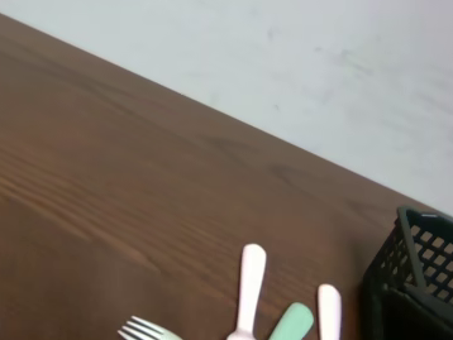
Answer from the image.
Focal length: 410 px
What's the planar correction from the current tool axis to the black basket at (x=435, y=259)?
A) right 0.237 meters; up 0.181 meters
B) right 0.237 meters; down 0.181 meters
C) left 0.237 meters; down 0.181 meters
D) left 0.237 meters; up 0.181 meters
B
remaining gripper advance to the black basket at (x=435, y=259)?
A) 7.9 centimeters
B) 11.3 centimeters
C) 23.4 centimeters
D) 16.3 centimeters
C
